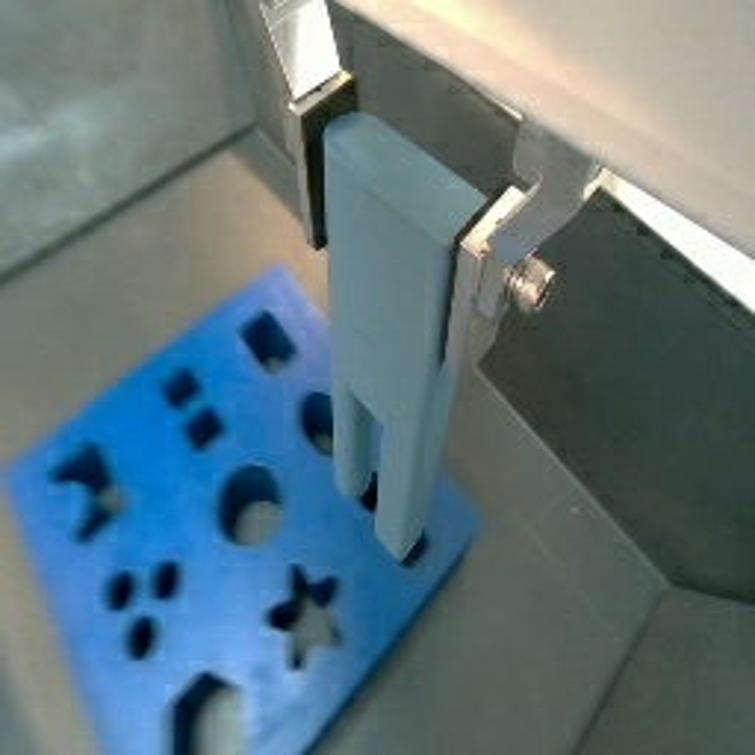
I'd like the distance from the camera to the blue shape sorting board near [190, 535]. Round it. I'd estimate 0.29 m.
